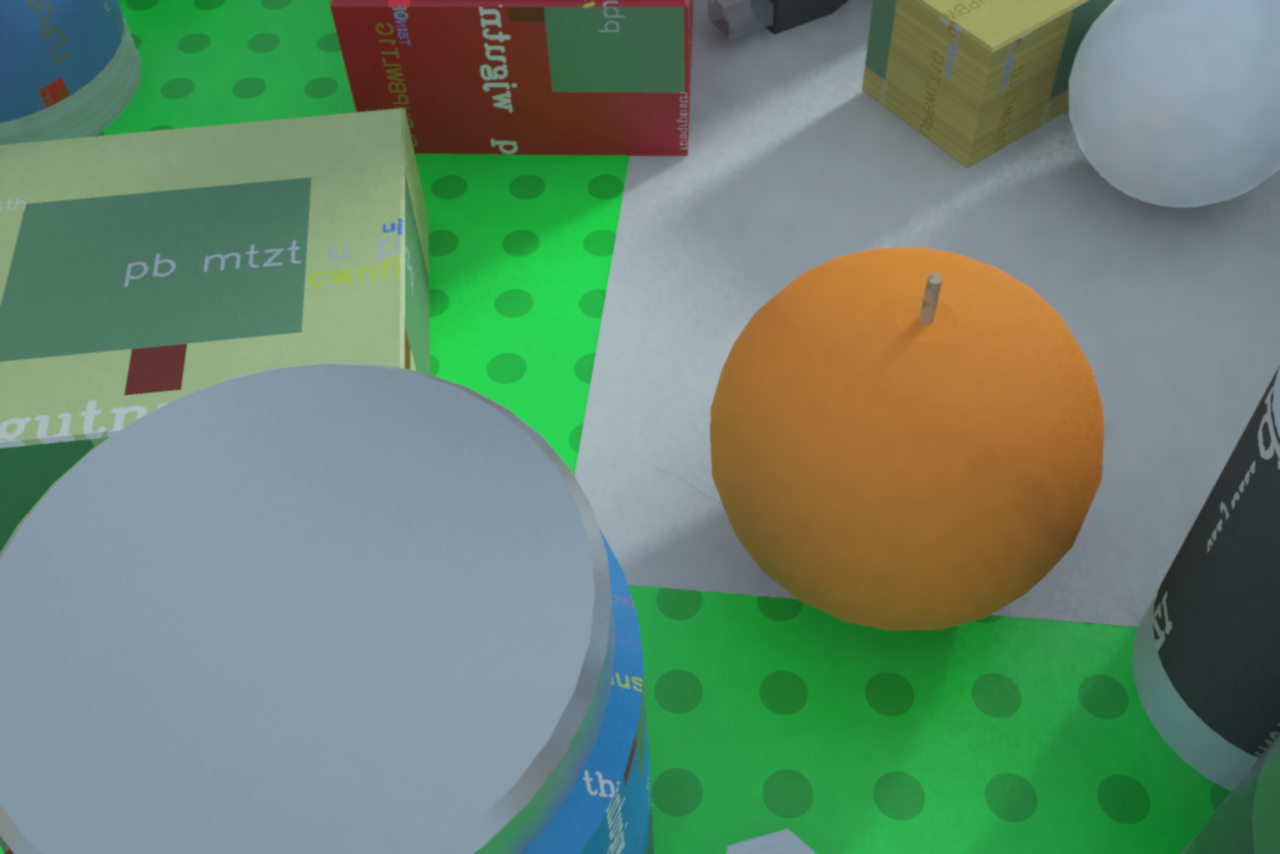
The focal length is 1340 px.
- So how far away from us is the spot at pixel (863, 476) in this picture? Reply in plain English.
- Close to 0.225 m.
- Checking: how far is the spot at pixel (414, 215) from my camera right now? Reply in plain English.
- Approximately 0.316 m.
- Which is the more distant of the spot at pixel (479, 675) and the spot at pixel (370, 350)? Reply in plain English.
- The spot at pixel (370, 350), it's more distant.
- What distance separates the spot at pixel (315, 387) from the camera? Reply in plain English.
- About 0.190 m.
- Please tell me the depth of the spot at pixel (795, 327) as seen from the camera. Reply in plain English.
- 0.239 m, roughly.
